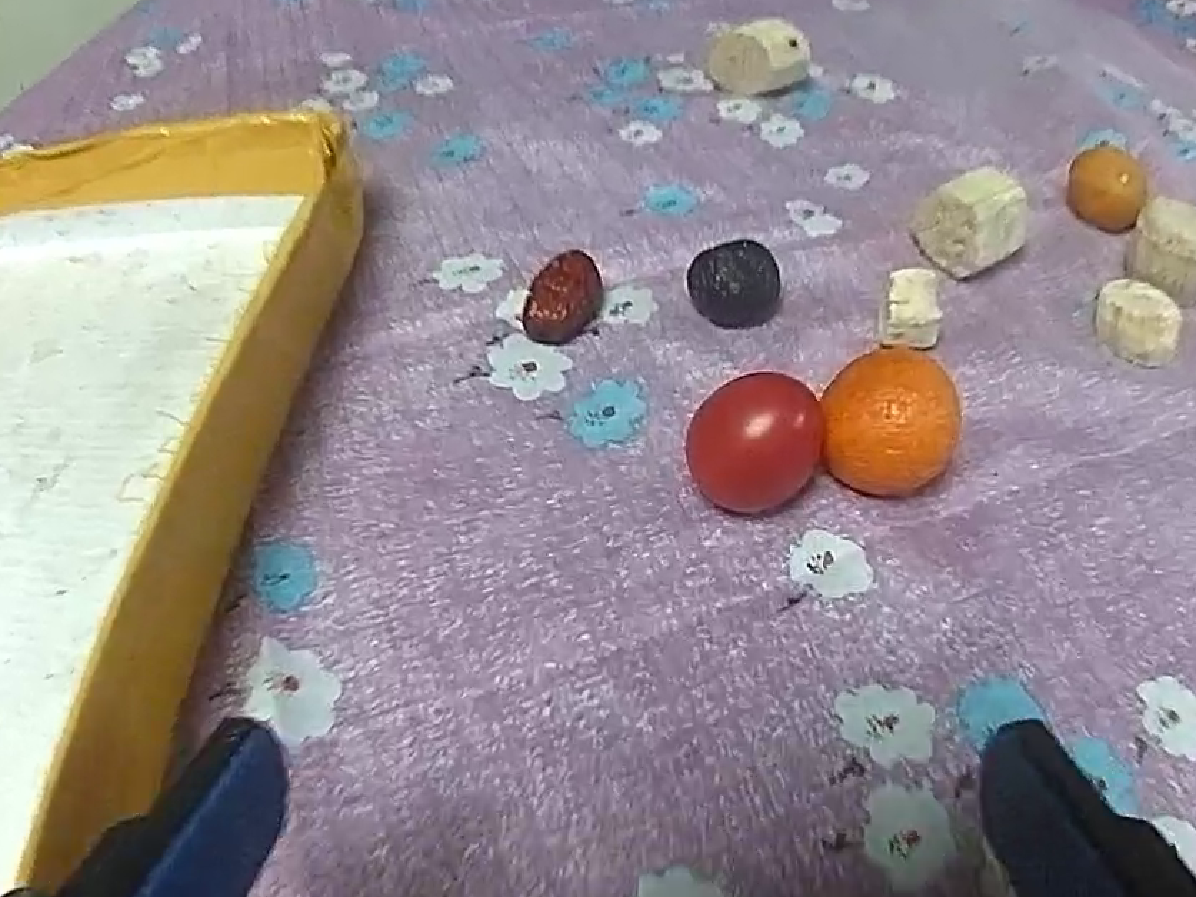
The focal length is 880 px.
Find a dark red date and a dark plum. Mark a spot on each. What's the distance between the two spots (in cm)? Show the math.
Dark red date: pixel (560, 293), depth ≈ 23.3 cm
Dark plum: pixel (733, 282), depth ≈ 23.1 cm
Offset across the image ≈ 4.6 cm
Depth offset = 23.3 − 23.1 = 0.2 cm
Distance = √(offset across the image² + depth offset²) = √(4.6² + 0.2²) = 4.6 cm
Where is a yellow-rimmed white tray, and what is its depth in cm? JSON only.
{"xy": [323, 230], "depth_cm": 23.0}
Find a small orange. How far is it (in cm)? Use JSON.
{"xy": [1106, 187], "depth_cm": 26.7}
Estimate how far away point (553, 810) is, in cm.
15.0
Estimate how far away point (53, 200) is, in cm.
27.4
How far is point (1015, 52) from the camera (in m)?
0.381
